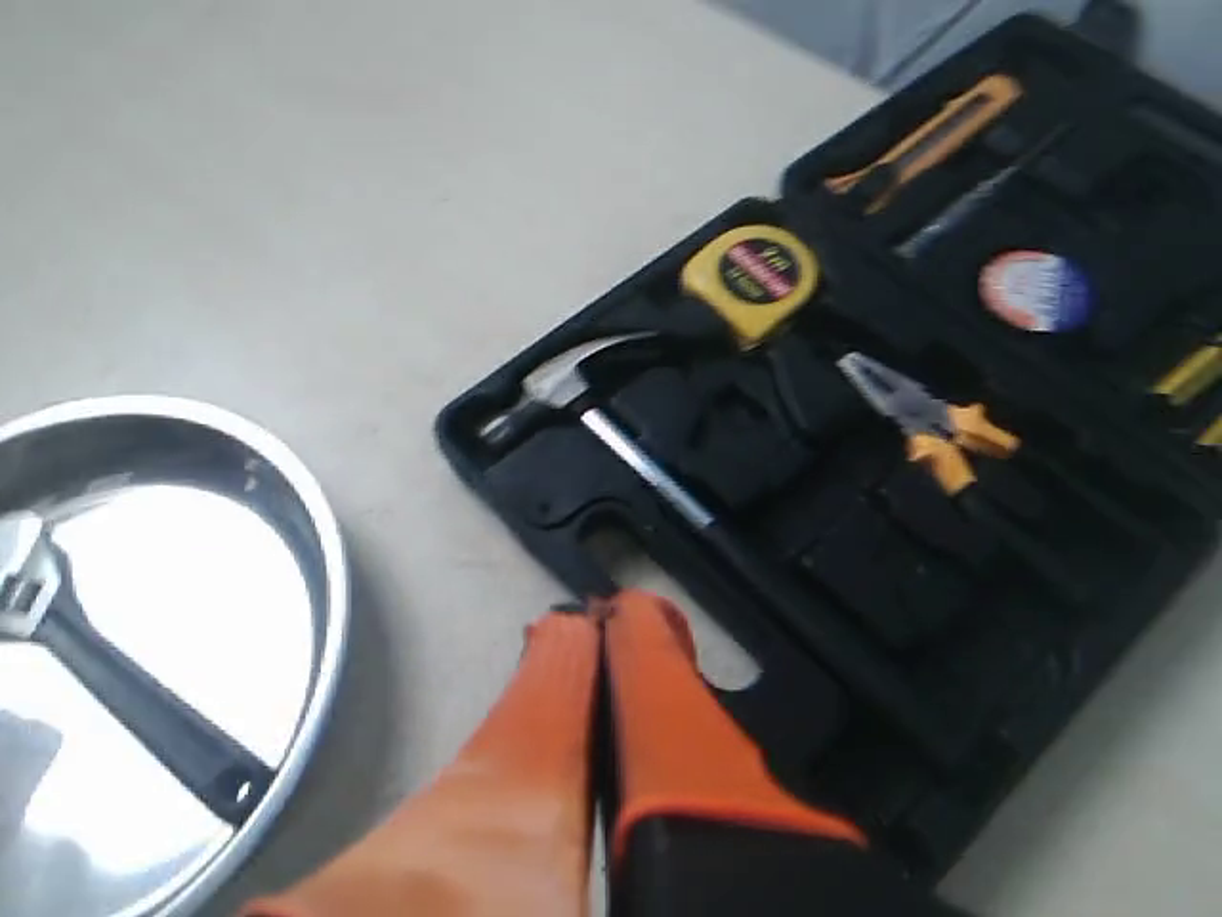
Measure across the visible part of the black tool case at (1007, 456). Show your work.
Actual span ≈ 26.1 cm
Opposite edges: (730, 208), (1167, 599)
Span in pixels = √((1167 − 730)² + (599 − 208)²) = 586 px
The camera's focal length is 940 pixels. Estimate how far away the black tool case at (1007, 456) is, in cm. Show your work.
Depth = focal length × actual span ÷ span in pixels = 940 × 26.1 ÷ 586 = 41.9 cm
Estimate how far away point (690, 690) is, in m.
0.09
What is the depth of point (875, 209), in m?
0.49
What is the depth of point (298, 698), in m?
0.38
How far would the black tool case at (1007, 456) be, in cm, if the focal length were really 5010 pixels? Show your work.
Depth = focal length × actual span ÷ span in pixels = 5010 × 26.1 ÷ 586 = 223.1 cm
